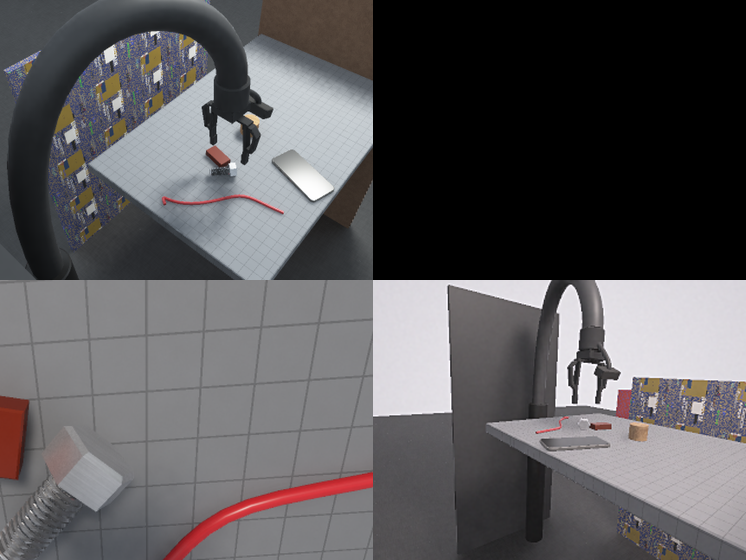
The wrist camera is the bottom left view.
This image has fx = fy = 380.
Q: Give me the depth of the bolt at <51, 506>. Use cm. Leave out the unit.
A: 13.9
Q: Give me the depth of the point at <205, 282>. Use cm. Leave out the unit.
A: 15.1
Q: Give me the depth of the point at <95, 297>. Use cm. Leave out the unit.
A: 14.1
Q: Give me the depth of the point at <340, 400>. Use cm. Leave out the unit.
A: 18.3
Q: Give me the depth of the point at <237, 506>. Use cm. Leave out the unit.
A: 18.4
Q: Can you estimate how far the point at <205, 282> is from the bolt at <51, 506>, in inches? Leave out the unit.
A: 4.0
